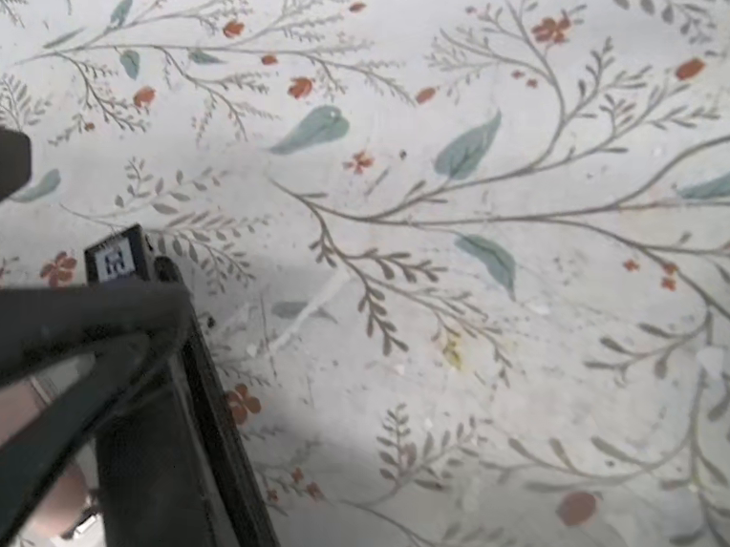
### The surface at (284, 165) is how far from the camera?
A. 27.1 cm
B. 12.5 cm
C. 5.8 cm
A.

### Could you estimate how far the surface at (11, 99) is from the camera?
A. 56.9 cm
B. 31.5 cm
B.

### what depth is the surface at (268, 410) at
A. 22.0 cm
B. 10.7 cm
A.

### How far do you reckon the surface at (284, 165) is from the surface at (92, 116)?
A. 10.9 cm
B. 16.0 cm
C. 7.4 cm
A.

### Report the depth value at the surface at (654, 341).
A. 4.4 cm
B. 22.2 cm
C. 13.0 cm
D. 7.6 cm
B.

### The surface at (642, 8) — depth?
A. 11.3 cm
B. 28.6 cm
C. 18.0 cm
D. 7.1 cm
B.

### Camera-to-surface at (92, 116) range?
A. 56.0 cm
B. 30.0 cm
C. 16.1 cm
B.

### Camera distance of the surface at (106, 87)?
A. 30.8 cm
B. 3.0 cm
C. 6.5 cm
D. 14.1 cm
A.

